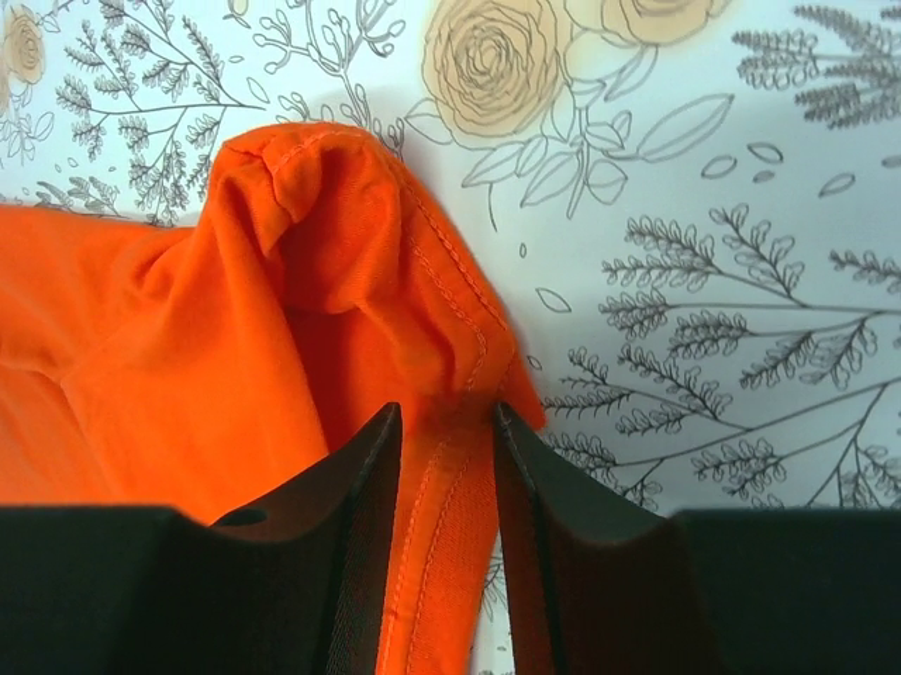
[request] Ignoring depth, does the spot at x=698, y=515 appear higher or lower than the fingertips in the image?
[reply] The spot at x=698, y=515 is lower in the image.
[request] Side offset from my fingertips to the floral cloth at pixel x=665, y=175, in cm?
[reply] Around 4.8cm to the right.
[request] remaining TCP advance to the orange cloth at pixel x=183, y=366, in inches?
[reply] About 1.7in along the axis.
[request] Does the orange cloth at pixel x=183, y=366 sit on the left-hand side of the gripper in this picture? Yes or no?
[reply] Yes
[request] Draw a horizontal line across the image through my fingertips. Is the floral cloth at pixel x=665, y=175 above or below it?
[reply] In the image, the floral cloth at pixel x=665, y=175 is above the fingertips.
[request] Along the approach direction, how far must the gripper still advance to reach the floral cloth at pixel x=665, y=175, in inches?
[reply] Something like 0.9in.
